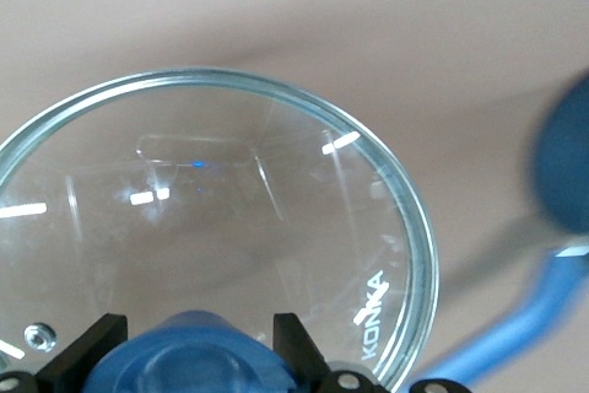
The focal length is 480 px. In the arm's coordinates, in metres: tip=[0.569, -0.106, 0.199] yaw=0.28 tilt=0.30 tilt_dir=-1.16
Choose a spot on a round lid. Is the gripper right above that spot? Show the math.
Round lid: at (190, 233)
Spot straight below the gripper: (202, 184)
Error right in the image ~ -0.008 m
Error up in the image ~ -0.035 m
Image right, in the arm's axes = (cos(yaw), sin(yaw)) = (cos(0.28), sin(0.28)) = (0.961, 0.276)
Image up, in the arm's axes = (-sin(yaw), cos(yaw)) = (-0.276, 0.961)
Move = error right * image right + error up * image up = -0.008 * (0.961, 0.276) + (-0.035) * (-0.276, 0.961) = (0.002, -0.036) m
Goal = tip + move = (0.569, -0.106) + (0.002, -0.036) = (0.571, -0.142) m
Distance to move = sqrt(0.002**2 + (-0.036)**2) = 0.036 m
Lined up (within 0.02 m)? 0.036 >= 0.02, so no
